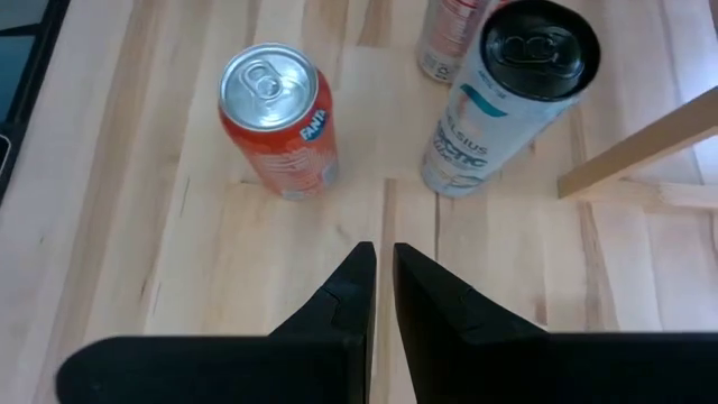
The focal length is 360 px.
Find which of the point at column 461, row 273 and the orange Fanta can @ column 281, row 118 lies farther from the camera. The point at column 461, row 273
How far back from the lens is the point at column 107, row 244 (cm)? 29.3 cm
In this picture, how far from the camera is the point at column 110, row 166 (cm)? 31.1 cm
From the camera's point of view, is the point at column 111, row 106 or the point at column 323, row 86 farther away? The point at column 111, row 106
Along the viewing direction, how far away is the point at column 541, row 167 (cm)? 31.2 cm
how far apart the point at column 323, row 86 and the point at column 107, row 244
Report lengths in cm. 22.7 cm
